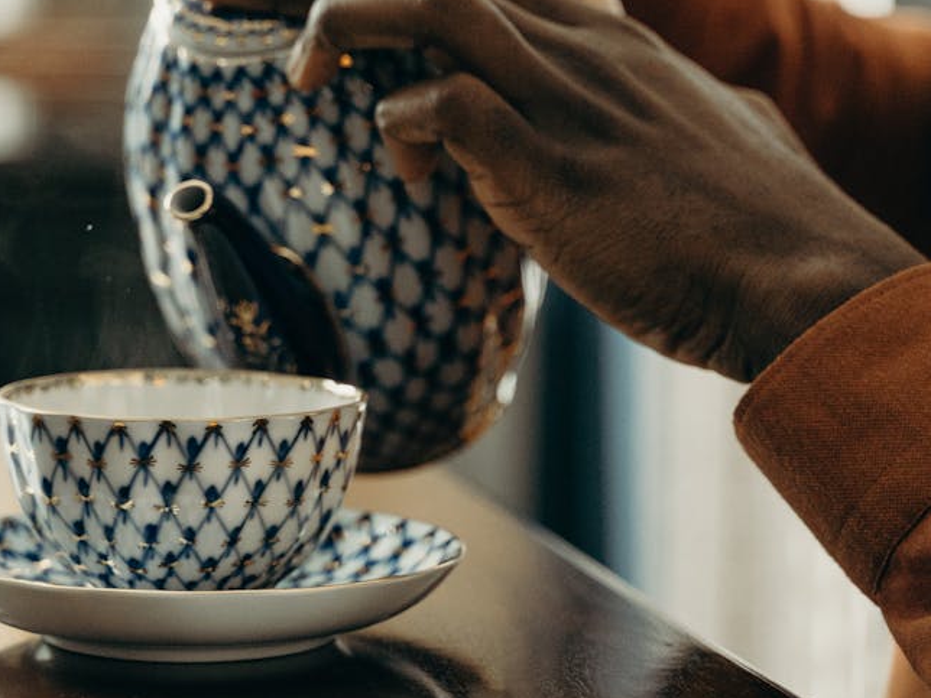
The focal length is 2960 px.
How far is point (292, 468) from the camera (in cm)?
78.7
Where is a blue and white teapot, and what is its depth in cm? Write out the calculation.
Position in the image: (315, 230)
Edge pixels: (145, 31), (487, 421)
Span in pixels = sqrt((487 - 145)^2 + (421 - 31)^2) = 519 px
Actual span: about 15.4 cm
Depth = focal length * actual span / span in pixels = 2960 * 15.4 / 519 = 87.8 cm
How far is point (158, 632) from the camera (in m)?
0.764
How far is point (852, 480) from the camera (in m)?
0.806
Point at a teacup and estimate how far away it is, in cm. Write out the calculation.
Position in the image: (181, 470)
Edge pixels: (12, 470), (353, 473)
Span in pixels = sqrt((353 - 12)^2 + (473 - 470)^2) = 341 px
Actual span: about 9.1 cm
Depth = focal length * actual span / span in pixels = 2960 * 9.1 / 341 = 79.0 cm
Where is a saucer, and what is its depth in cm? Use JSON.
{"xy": [194, 617], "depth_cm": 76.1}
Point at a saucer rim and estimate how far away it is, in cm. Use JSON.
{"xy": [182, 594], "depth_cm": 75.7}
